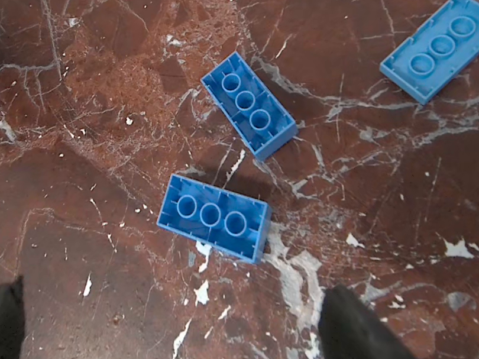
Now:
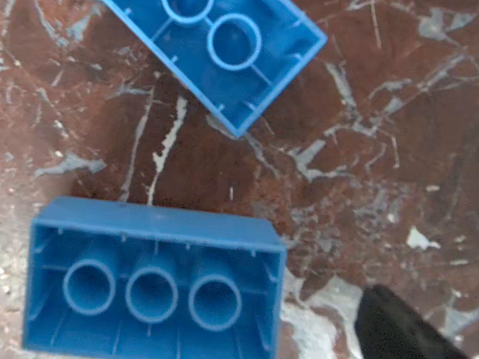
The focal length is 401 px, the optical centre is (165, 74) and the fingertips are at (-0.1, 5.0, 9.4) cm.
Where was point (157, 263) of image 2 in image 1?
[214, 201]
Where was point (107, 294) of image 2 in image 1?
[193, 211]
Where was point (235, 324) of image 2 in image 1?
[242, 235]
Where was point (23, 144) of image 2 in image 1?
[173, 158]
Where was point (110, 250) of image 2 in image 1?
[198, 196]
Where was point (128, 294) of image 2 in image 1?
[201, 212]
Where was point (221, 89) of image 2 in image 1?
[253, 138]
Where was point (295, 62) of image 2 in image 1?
[282, 129]
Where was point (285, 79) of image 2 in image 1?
[276, 134]
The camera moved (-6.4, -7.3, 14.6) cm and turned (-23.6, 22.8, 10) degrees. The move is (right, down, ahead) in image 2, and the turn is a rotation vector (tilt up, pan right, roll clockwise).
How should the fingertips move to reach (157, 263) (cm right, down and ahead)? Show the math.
In image 1: (214, 201)
Lens distortion: small
With the camera's turn undone = (214, 201) rotated by (23.6, -22.8, -10) degrees = (58, 35)
Parallax in y = 35 − 263 = -228 px
Pixels from centre = 35 − 74 = -39 px
Depth = (focal length × move down − pixels from centre × move ahead) / parallax = (401 × (-7.3) − (-39) × 14.6) / (-228) = (-2927.3 − (-569.4)) / (-228) = -2357.9 / (-228) = 10.3 cm
Right of the camera ≈ -0.2 cm
Down from the camera ≈ 4.6 cm
From the fingertips = (right, down, depth) − fingertips = (-0.2, 4.6, 10.3) − (-0.1, 5.0, 9.4) = (-0.1, -0.4, 0.9) cm
Between the fingers? maybe
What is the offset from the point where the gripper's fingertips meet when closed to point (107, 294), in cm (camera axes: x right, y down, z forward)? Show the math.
In image 1: (193, 211)
Lens distortion: small
With the camera's turn undone = (193, 211) rotated by (23.6, -22.8, -10) degrees = (39, 49)
Parallax in y = 49 − 294 = -245 px
Pixels from centre = 49 − 74 = -25 px
Depth = (focal length × move down − pixels from centre × move ahead) / parallax = (401 × (-7.3) − (-25) × 14.6) / (-245) = (-2927.3 − (-365)) / (-245) = -2562.3 / (-245) = 10.5 cm
Right of the camera ≈ -1.5 cm
Down from the camera ≈ 5.5 cm
From the fingertips = (right, down, depth) − fingertips = (-1.5, 5.5, 10.5) − (-0.1, 5.0, 9.4) = (-1.4, 0.5, 1.1) cm
Between the fingers? maybe
